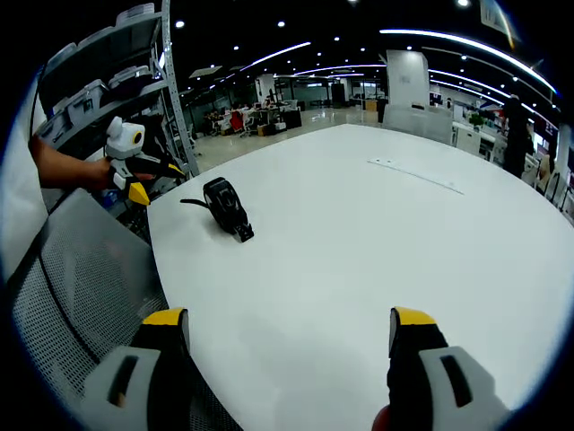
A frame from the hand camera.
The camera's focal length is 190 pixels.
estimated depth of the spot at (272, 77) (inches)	197
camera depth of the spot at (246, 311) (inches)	8
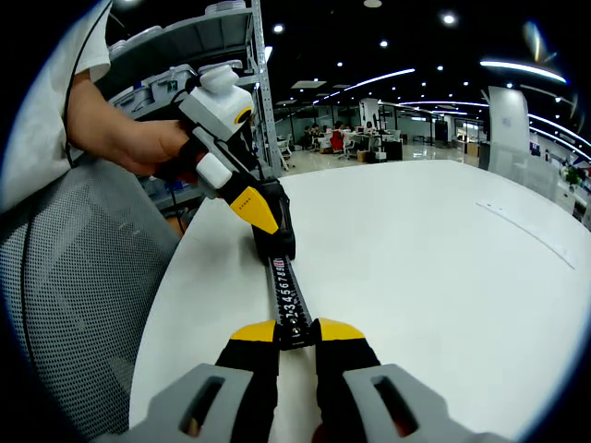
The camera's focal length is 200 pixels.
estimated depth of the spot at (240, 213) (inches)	7
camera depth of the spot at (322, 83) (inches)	178
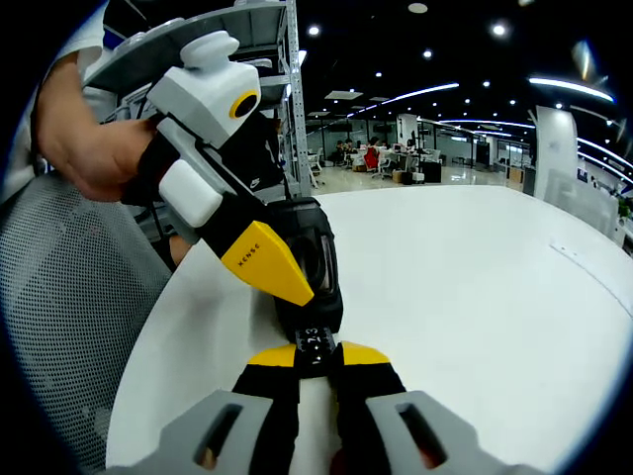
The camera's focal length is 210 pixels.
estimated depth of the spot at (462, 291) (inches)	6
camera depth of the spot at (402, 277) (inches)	8
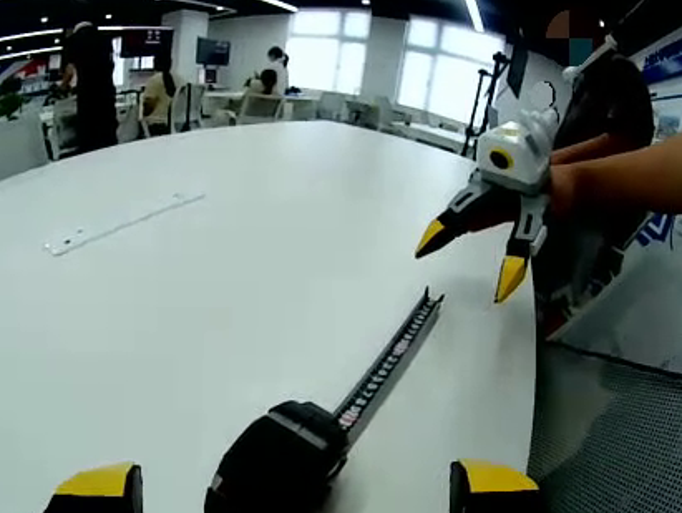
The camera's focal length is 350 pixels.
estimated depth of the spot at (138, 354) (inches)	10
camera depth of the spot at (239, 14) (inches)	228
